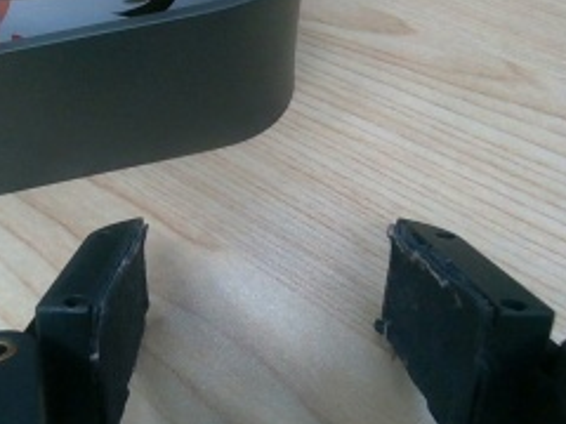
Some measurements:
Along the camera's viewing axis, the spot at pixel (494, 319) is 6.8 cm out.
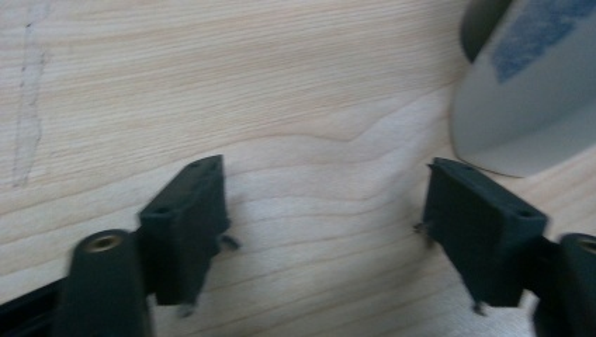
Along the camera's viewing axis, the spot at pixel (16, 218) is 10.1 cm out.
